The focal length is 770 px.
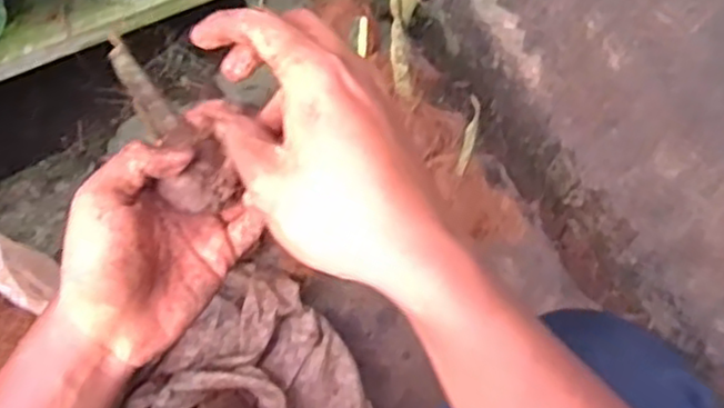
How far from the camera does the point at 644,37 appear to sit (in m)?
1.119

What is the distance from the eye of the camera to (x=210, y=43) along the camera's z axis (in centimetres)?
37.0

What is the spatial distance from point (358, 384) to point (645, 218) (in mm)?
457

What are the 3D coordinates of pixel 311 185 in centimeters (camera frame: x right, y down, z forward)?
(-2.1, -0.9, 32.1)

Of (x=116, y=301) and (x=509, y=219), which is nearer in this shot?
(x=116, y=301)

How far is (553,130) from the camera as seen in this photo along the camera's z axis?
3.523 ft

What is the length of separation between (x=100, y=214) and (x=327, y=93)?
5.99 inches

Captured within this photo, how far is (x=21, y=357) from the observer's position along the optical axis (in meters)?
0.398

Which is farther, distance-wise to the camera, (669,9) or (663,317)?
(669,9)

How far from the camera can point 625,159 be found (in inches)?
41.56

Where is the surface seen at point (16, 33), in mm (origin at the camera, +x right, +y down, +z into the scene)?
(-401, -197, 861)

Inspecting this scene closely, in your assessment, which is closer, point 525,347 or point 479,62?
point 525,347

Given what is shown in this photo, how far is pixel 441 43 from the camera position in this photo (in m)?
1.212

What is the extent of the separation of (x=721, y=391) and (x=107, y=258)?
33.52 inches

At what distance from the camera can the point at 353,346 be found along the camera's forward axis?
875mm

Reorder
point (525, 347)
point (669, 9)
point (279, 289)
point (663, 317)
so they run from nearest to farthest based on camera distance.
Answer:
point (525, 347) → point (279, 289) → point (663, 317) → point (669, 9)

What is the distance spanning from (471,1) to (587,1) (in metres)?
0.174

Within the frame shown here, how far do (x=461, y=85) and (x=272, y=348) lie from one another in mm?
535

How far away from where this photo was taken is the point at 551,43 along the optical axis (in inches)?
43.45

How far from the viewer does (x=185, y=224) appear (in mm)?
446

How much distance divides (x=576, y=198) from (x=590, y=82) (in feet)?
0.545

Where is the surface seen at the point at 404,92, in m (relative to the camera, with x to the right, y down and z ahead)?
(0.051, -0.137, 0.928)

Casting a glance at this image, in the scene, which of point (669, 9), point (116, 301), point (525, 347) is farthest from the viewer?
point (669, 9)
